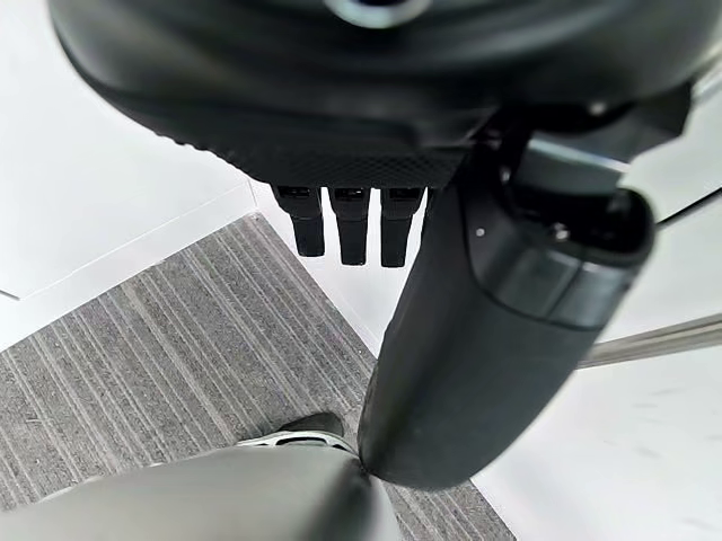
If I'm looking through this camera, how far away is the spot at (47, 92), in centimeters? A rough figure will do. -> About 29 cm.
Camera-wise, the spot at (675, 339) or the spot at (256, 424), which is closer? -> The spot at (675, 339).
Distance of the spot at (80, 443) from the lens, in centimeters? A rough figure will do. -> About 56 cm.
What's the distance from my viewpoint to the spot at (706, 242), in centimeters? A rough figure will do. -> About 11 cm.
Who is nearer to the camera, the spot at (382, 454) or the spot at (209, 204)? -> The spot at (382, 454).
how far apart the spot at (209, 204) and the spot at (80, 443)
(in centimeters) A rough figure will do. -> About 45 cm.
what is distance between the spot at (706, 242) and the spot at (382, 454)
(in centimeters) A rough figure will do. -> About 13 cm.
